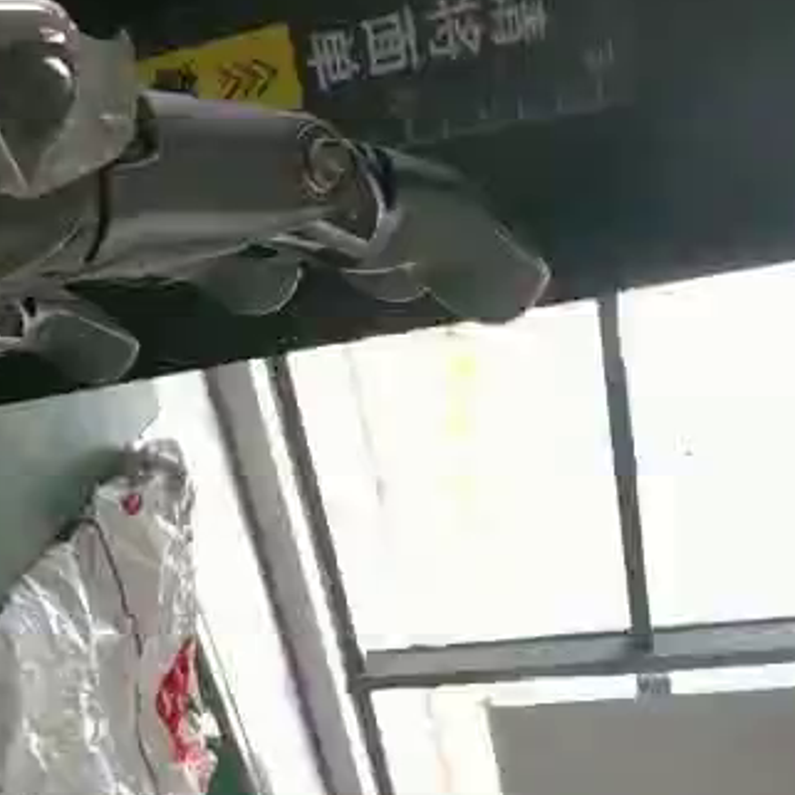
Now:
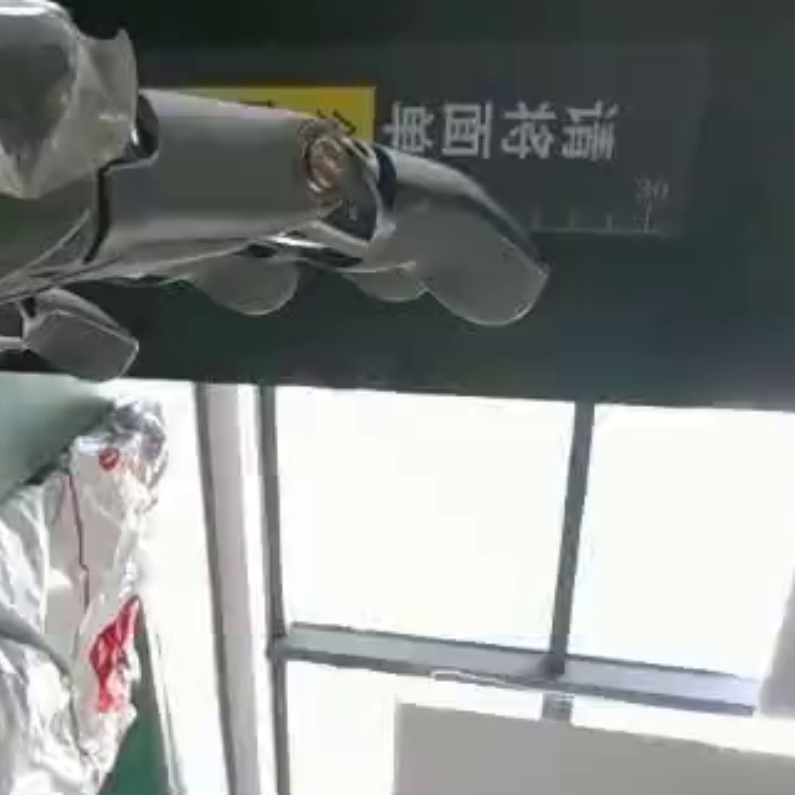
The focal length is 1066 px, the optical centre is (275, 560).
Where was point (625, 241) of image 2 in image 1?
[581, 118]
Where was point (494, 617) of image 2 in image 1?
[569, 605]
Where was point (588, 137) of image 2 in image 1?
[517, 18]
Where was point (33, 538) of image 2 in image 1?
[70, 593]
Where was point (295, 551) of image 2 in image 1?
[351, 573]
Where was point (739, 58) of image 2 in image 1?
out of view
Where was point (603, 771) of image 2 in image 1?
[711, 737]
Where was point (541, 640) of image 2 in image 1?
[622, 618]
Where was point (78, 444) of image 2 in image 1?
[99, 493]
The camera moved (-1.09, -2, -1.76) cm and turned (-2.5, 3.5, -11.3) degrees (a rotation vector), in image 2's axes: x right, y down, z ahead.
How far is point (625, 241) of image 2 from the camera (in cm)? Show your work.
Same point in image 1: (581, 118)
Lens distortion: small
Corrected for the turn = (581, 118) rotated by (2.5, -3.5, 11.3) degrees = (601, 134)
Shift in y = 134 − 241 = -107 px
Pixels from centre = 134 − 560 = -426 px
Depth = (focal length × move down − pixels from centre × move ahead) / shift = (1066 × (-2) − (-426) × (-1.76)) / (-107) = (-2132 − 749.76) / (-107) = -2881.76 / (-107) = 26.9 cm
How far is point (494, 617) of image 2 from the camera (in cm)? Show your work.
Same point in image 1: (569, 605)
Lens distortion: small
Corrected for the turn = (569, 605) rotated by (2.5, -3.5, 11.3) degrees = (490, 608)
Shift in y = 608 − 617 = -9 px, too small to triangulate
Depth by eye ≈ 300.4 cm
